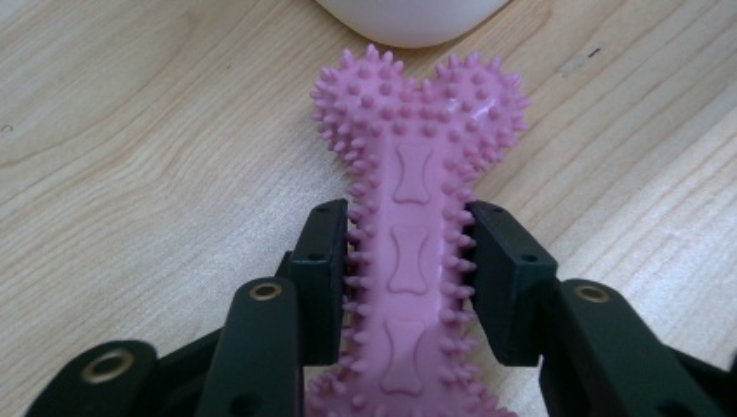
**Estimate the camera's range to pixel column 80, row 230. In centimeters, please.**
About 12.1 cm.

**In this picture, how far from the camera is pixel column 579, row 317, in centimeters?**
About 6.1 cm.

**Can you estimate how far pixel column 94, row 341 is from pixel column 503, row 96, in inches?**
About 5.3 in.

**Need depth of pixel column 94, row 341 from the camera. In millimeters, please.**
About 113 mm.

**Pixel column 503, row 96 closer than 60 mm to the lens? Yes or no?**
No.

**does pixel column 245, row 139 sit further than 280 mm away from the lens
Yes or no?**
No.

